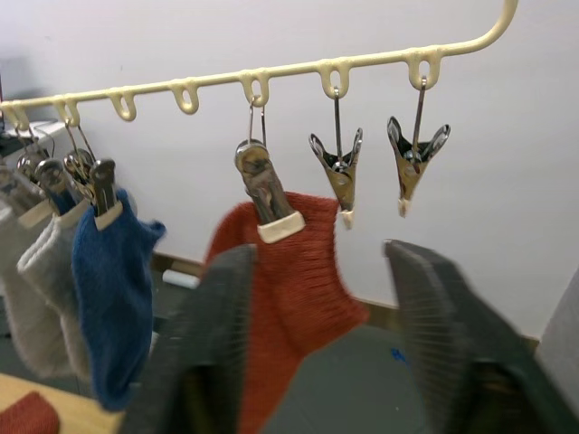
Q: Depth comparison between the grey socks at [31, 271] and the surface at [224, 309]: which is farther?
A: The grey socks at [31, 271] is further away.
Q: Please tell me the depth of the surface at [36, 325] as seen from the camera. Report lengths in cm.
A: That's 26.0 centimetres.
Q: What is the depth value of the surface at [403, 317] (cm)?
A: I'd say 9.0 centimetres.
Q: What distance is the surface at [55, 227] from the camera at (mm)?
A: Around 233 millimetres.
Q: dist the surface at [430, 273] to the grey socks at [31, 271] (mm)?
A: Close to 241 millimetres.
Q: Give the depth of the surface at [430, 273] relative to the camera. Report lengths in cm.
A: It's roughly 7.8 centimetres from the lens.
